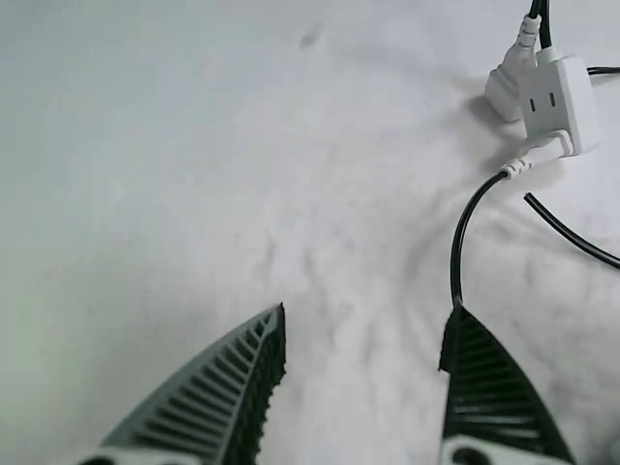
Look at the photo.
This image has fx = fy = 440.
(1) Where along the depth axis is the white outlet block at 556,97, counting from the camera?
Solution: 22.1 cm
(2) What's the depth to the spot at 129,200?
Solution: 26.5 cm
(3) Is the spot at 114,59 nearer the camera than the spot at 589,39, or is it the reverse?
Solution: the spot at 589,39
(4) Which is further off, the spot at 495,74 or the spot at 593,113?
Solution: the spot at 495,74
